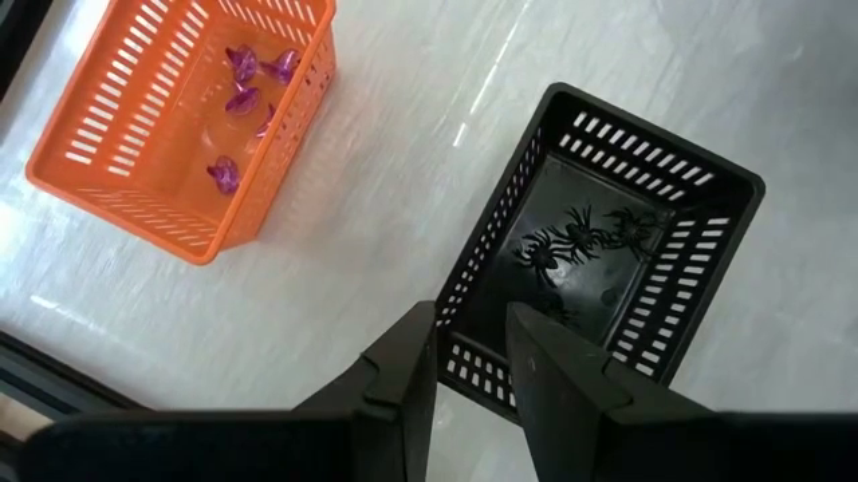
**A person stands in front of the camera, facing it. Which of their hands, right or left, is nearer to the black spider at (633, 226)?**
left

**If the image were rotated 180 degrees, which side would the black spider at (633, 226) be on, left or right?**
left

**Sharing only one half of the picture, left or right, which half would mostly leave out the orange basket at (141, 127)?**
right

